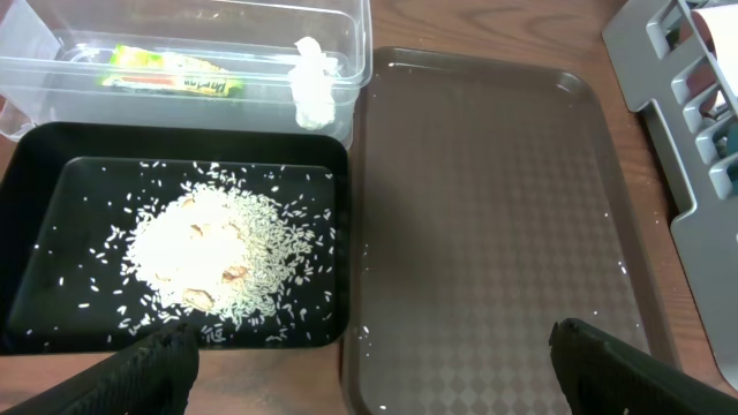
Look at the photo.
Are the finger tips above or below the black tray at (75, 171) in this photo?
In the photo, the finger tips are below the black tray at (75, 171).

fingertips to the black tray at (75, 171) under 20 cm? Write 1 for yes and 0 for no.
0

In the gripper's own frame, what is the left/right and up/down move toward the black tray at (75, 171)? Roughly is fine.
The alignment correction needed for the black tray at (75, 171) in the gripper's frame is 27 cm to the left and 5 cm down.

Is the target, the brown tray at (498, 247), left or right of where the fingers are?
Right.

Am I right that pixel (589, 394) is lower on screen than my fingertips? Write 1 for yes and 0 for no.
1.

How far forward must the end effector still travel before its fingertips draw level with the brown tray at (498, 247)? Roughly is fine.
Roughly 24 cm ahead of the tips.

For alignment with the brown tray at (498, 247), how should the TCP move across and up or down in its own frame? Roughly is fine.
It's 12 cm to the right and 12 cm down in the gripper's frame.

